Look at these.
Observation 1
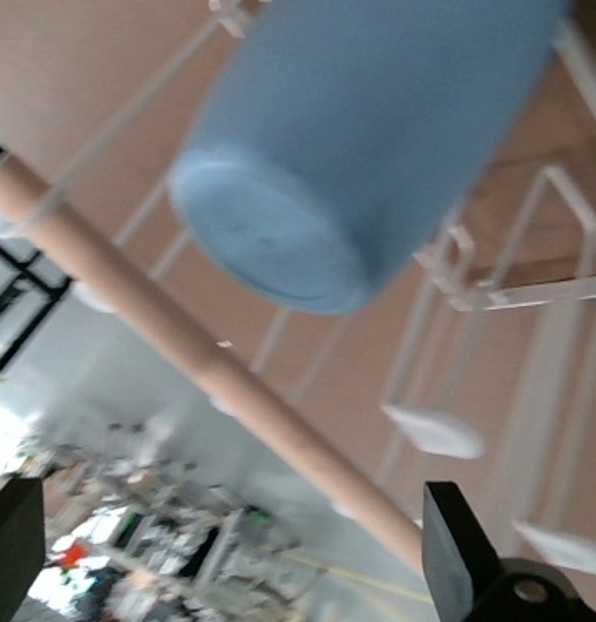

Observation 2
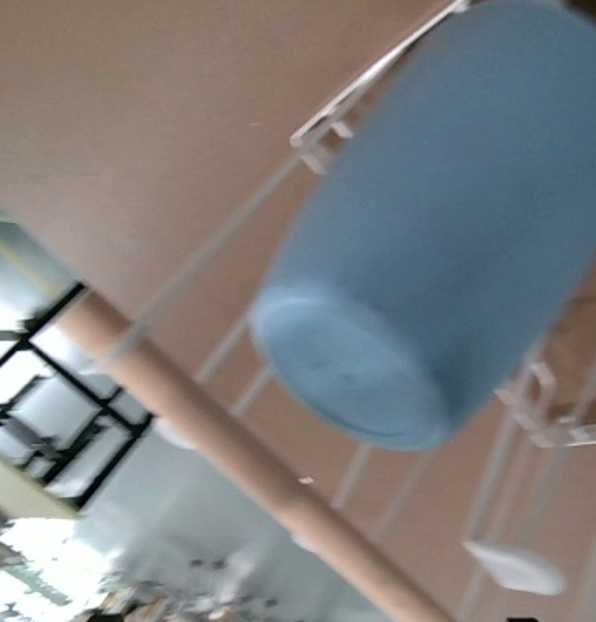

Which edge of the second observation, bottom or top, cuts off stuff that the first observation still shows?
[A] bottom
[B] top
A
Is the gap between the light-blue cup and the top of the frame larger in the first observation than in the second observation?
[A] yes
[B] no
B
